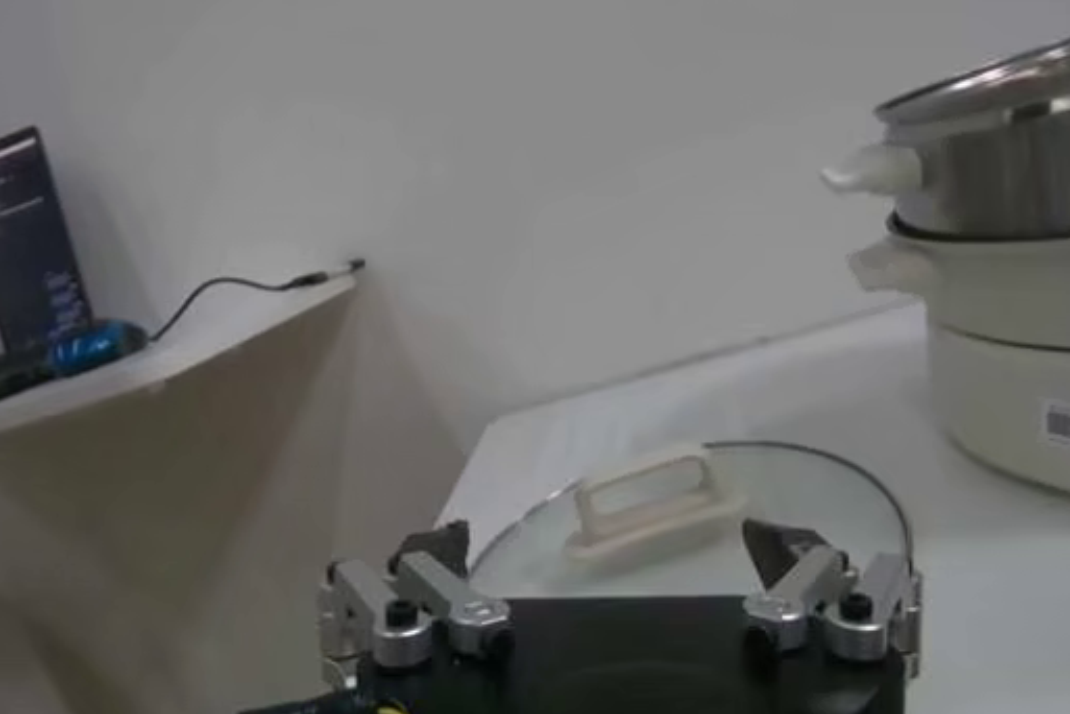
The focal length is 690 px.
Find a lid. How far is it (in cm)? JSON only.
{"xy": [651, 541], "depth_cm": 42.2}
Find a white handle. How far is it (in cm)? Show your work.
Location: (883, 170)
Edge pixels: (822, 170), (920, 170)
Apparent size = 920 - 822 = 98 px
Real size ≈ 5.4 cm
Distance = focal length * real size / apparent size = 690 * 5.4 / 98 = 38.0 cm
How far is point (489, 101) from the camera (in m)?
0.703
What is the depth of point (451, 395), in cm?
80.9
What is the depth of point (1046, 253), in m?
0.311
